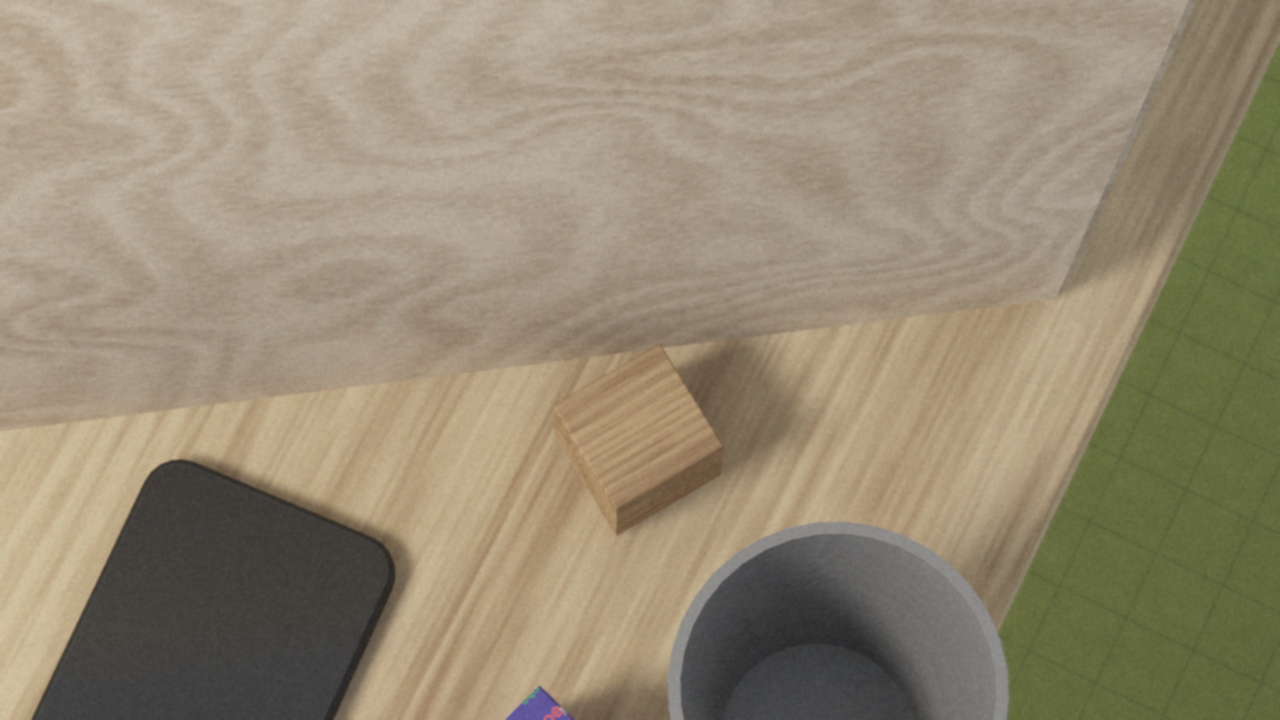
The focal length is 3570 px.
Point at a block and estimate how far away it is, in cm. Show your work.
Pixel: (638, 439)
Edge pixels: (579, 474), (696, 403)
Size in pixels = sqrt((696 - 579)^2 + (474 - 403)^2) = 137 px
Physical size: about 3.6 cm
Distance = focal length * physical size / size in pixels = 3570 * 3.6 / 137 = 93.8 cm
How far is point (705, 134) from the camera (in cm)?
78.9
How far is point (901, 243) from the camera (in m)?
0.892
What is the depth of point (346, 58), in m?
0.712
